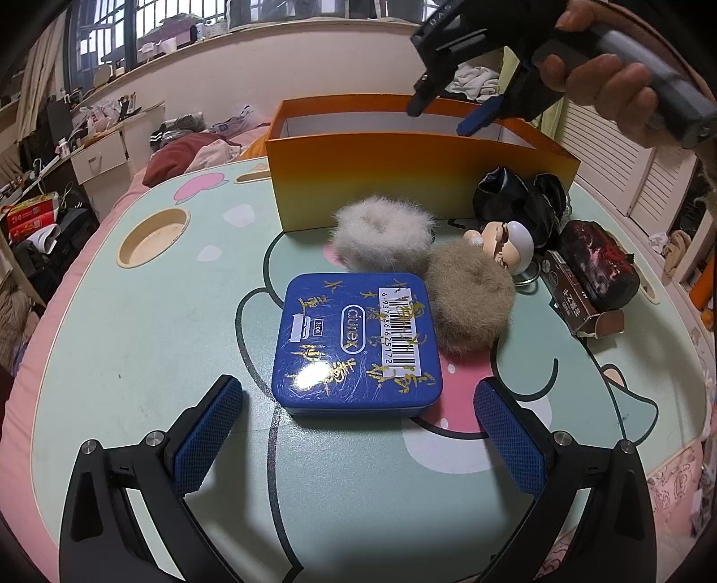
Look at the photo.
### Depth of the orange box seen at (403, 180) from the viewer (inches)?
7.0 inches.

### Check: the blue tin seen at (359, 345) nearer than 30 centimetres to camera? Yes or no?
Yes.

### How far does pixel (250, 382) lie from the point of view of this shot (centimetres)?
12.9 centimetres.

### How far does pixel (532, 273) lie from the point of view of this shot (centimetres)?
18.3 centimetres.

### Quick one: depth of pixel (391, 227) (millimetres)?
156 millimetres.

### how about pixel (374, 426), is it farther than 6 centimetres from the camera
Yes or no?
Yes.

